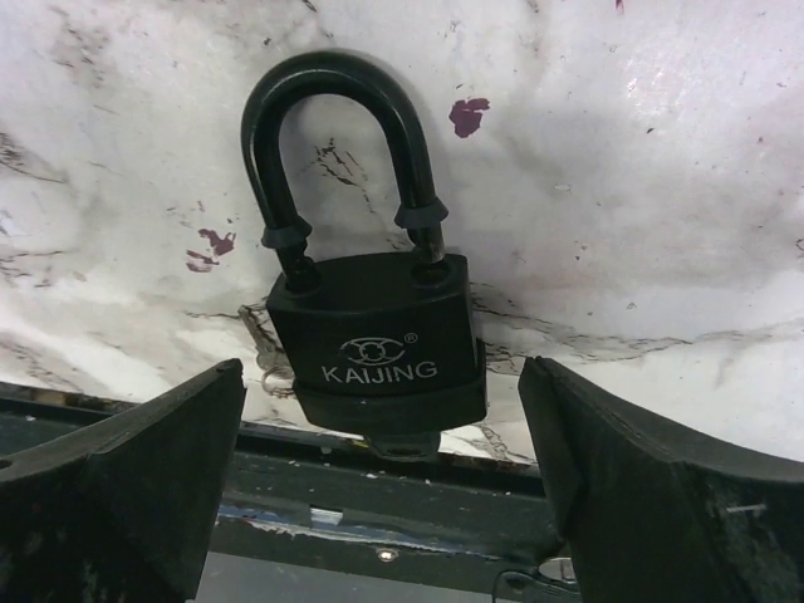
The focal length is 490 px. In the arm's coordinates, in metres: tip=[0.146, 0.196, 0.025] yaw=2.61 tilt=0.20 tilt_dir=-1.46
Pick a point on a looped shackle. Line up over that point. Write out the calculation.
Looped shackle: pixel (328, 72)
Where the gripper would land: (386, 369)
Offset right in the picture ≈ -0.008 m
Offset up in the picture ≈ 0.083 m
Picture right, in the arm's axes = (cos(yaw), sin(yaw)) = (cos(2.61), sin(2.61)) = (-0.862, 0.507)
Picture up, in the arm's axes = (-sin(yaw), cos(yaw)) = (-0.507, -0.862)
Move = offset right × picture right + offset up × picture up = -0.008 × (-0.862, 0.507) + 0.083 × (-0.507, -0.862) = (-0.035, -0.076) m
Goal = tip + move = (0.146, 0.196) + (-0.035, -0.076) = (0.111, 0.120) m
Length of the move = √((-0.035)² + (-0.076)²) = 0.084 m
Lined up to begin with (within 0.02 m)? 0.084 ≥ 0.02, so no
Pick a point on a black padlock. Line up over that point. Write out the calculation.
Black padlock: pixel (374, 329)
Where the gripper would land: (386, 369)
Offset right in the picture ≈ -0.001 m
Offset up in the picture ≈ 0.025 m
Picture right, in the arm's axes = (cos(yaw), sin(yaw)) = (cos(2.61), sin(2.61)) = (-0.862, 0.507)
Picture up, in the arm's axes = (-sin(yaw), cos(yaw)) = (-0.507, -0.862)
Move = offset right × picture right + offset up × picture up = -0.001 × (-0.862, 0.507) + 0.025 × (-0.507, -0.862) = (-0.012, -0.022) m
Goal = tip + move = (0.146, 0.196) + (-0.012, -0.022) = (0.134, 0.174) m
Length of the move = √((-0.012)² + (-0.022)²) = 0.025 m
Lined up to begin with (within 0.02 m)? 0.025 ≥ 0.02, so no
